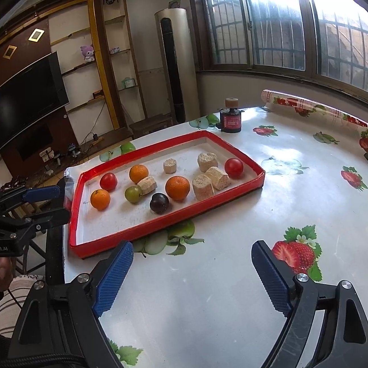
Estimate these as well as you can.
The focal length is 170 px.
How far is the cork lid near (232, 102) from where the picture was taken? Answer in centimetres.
39.2 cm.
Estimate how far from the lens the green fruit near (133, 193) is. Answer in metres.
0.261 m.
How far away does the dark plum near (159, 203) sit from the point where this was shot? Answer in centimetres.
23.5 cm.
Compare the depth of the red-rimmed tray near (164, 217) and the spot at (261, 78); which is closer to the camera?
The red-rimmed tray near (164, 217).
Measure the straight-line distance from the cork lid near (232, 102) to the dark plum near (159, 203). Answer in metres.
0.318 m.
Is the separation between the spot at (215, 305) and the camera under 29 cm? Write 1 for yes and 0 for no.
1
